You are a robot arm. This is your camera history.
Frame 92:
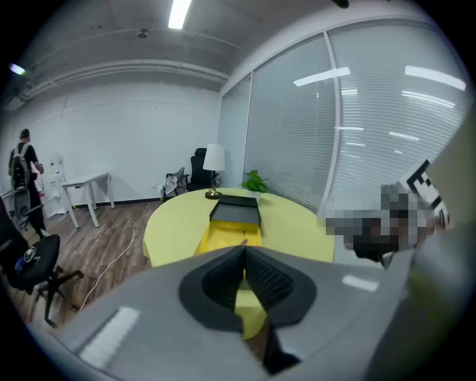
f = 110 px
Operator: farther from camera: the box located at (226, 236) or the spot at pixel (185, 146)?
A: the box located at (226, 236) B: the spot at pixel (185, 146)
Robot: B: the spot at pixel (185, 146)
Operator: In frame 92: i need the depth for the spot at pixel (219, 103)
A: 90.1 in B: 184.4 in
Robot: A: 90.1 in
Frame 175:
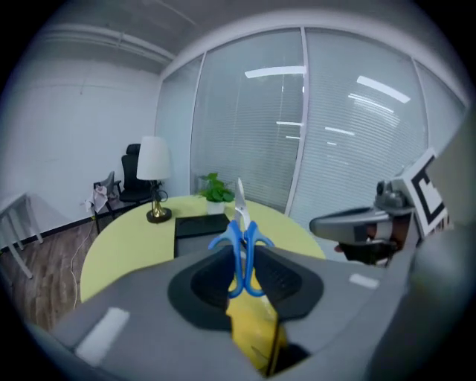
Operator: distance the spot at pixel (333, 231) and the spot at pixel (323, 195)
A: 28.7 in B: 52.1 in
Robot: A: 28.7 in
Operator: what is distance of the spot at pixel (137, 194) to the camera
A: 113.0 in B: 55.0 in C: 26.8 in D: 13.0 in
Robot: B: 55.0 in
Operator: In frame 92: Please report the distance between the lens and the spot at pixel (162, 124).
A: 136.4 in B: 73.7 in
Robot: B: 73.7 in
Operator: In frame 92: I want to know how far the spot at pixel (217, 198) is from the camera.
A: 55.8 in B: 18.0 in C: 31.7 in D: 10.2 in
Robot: C: 31.7 in
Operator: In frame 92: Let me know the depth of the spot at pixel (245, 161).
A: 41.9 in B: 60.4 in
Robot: B: 60.4 in
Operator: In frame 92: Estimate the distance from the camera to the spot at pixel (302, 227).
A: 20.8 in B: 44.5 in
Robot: A: 20.8 in
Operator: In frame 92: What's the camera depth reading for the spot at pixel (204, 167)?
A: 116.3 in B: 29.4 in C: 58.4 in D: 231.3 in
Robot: B: 29.4 in
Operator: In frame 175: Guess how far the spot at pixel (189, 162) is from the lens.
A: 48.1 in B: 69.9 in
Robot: A: 48.1 in
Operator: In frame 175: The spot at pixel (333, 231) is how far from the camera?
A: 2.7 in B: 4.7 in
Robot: B: 4.7 in
